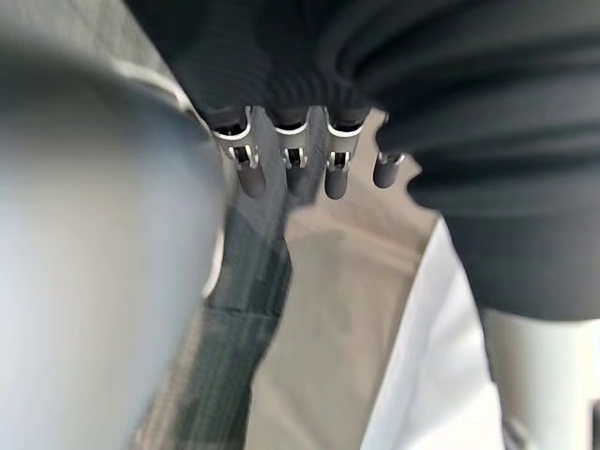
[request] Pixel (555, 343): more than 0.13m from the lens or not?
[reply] No.
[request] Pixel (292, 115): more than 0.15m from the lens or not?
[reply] No.
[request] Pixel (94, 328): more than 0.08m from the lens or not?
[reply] Yes.
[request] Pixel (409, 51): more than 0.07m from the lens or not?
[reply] No.
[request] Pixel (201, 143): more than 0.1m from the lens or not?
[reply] Yes.
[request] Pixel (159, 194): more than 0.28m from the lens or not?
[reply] No.
